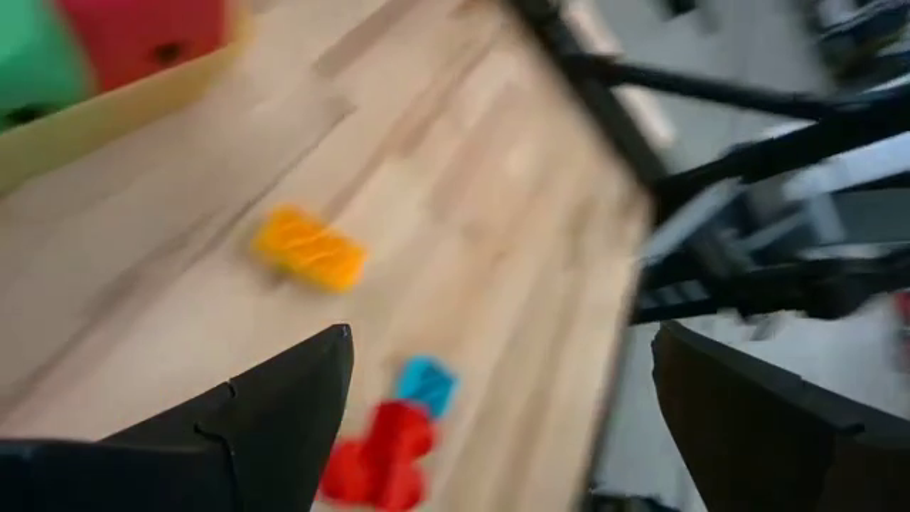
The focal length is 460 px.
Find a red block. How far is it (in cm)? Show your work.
Pixel: (140, 36)
Endpoints: (83, 45), (221, 45)
Apparent size = 221 - 83 = 138 px
Real size ~ 6.4 cm
Depth = focal length * real size / apparent size = 460 * 6.4 / 138 = 21.3 cm
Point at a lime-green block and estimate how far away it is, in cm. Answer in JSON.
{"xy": [46, 73], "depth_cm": 17.3}
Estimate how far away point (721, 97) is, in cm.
50.3
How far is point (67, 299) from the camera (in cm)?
22.0
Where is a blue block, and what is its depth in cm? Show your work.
Pixel: (428, 383)
Endpoints: (402, 371), (451, 397)
Apparent size = sqrt((451 - 402)**2 + (397 - 371)**2) = 55 px
Real size ~ 3.9 cm
Depth = focal length * real size / apparent size = 460 * 3.9 / 55 = 32.6 cm
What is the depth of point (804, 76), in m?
4.929
